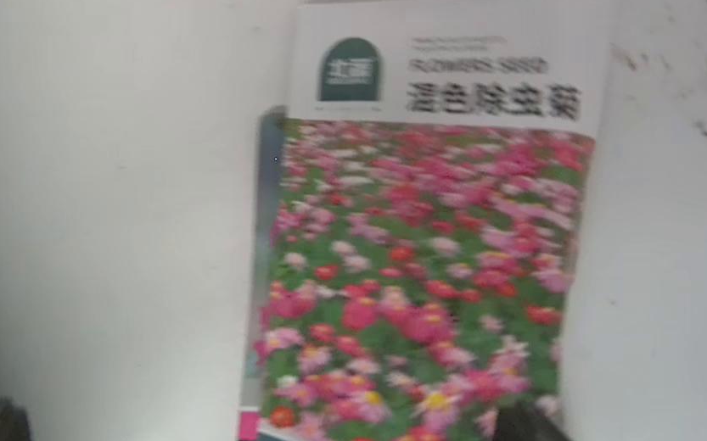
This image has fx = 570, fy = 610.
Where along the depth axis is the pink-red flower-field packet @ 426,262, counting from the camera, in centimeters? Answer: Approx. 20.5 centimeters.
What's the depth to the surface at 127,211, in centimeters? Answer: Approx. 22.9 centimeters.
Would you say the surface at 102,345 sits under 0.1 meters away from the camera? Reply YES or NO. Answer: NO.
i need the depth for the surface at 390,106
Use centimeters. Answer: Approx. 21.1 centimeters.
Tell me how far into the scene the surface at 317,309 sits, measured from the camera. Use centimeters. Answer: Approx. 21.3 centimeters.
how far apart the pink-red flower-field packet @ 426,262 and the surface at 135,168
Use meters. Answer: Approx. 0.121 meters.
